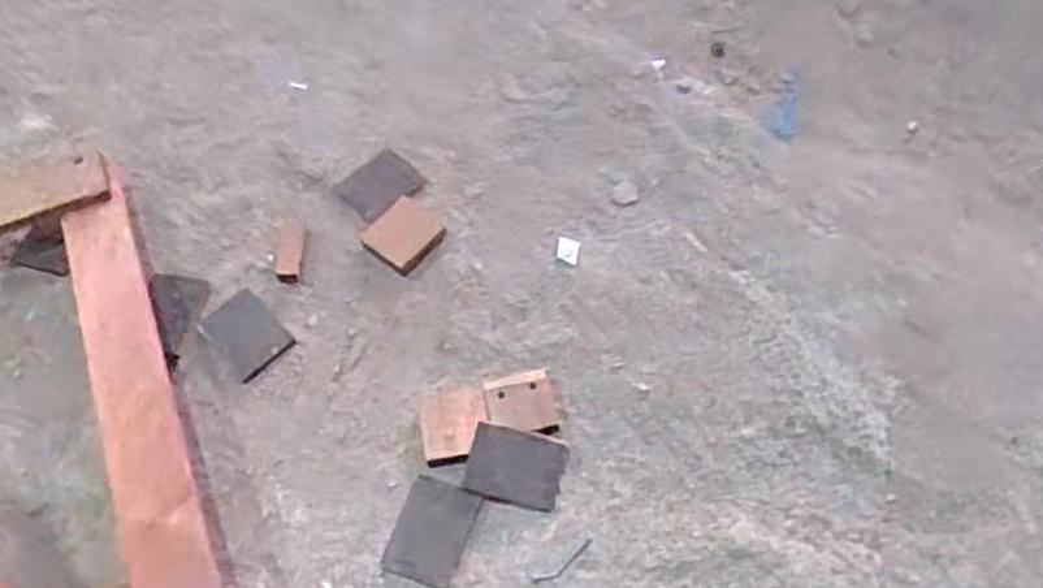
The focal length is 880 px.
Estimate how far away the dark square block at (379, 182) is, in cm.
54.6
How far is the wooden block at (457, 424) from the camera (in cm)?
45.7
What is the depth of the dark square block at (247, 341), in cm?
49.1
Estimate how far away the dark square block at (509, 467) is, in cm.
44.6
